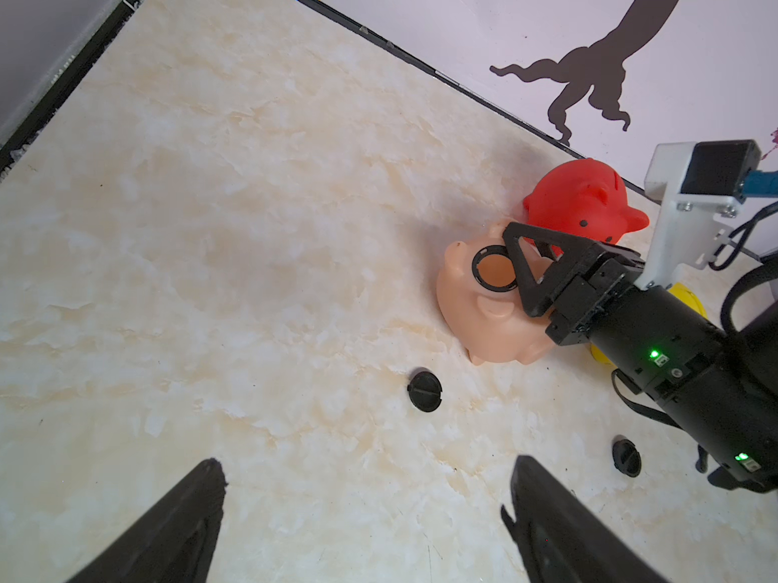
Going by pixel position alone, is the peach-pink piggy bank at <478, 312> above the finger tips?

Yes.

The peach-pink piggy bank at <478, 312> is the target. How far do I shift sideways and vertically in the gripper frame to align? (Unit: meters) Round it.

Move the gripper 0.10 meters to the right and 0.07 meters down.

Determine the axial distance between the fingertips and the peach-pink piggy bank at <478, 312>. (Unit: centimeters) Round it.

Approx. 20 centimeters.

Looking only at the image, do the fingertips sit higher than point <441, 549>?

Yes.

